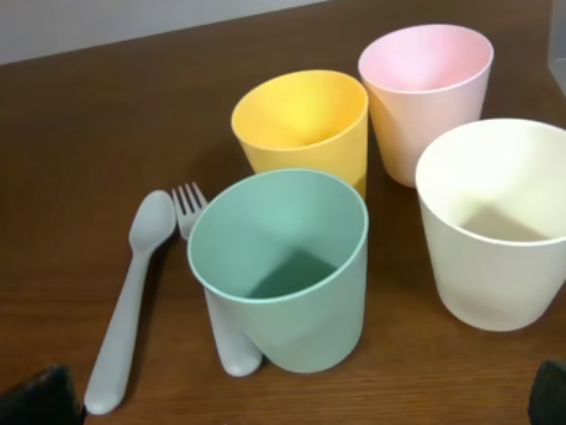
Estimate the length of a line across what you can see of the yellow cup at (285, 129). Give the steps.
Actual size ≈ 7.4 cm
Edges: (232, 127), (367, 133)
Size in pixels = √((367 - 232)² + (133 - 127)²) = 135 px
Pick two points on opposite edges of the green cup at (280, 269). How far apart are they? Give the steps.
Actual size ≈ 7.3 cm
Edges: (192, 266), (365, 273)
Size in pixels = √((365 - 192)² + (273 - 266)²) = 173 px
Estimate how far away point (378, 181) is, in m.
0.332
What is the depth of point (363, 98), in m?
0.254
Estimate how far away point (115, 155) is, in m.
0.418
